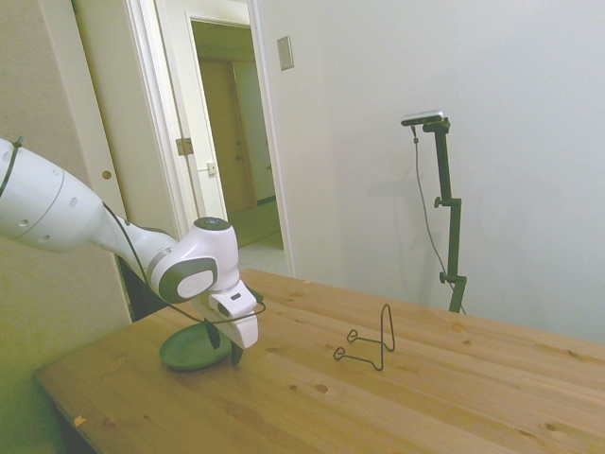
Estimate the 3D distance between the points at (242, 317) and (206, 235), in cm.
18.3
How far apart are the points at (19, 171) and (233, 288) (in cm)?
41.0
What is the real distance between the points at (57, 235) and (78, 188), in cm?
6.6
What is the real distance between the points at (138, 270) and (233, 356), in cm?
28.3
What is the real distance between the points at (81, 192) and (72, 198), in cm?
1.8
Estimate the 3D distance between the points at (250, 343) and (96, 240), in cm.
34.3
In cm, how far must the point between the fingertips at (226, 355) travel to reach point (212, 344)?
4.2
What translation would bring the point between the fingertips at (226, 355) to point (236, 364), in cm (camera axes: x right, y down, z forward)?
3.1, 0.9, -3.6
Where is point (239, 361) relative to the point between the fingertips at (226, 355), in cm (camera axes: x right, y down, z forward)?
3.6, 0.4, -3.3
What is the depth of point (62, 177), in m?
0.478
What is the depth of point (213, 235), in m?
0.667
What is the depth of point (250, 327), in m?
0.734
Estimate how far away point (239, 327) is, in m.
0.717
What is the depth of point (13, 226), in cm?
43.6
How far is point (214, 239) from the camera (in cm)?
67.0
